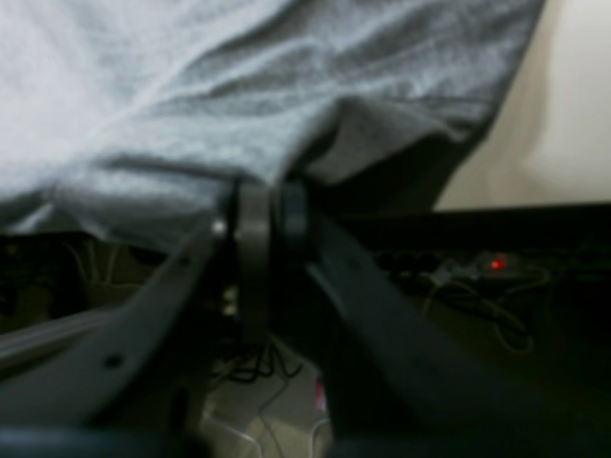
distance from camera to the spot at (536, 106) (centimeters) = 17
distance from camera to the spot at (528, 29) (centimeters) = 16
distance from camera to the spot at (488, 208) (centimeters) = 17
distance from camera to the spot at (557, 133) (centimeters) = 17
distance from camera to the spot at (374, 288) (centimeters) = 8
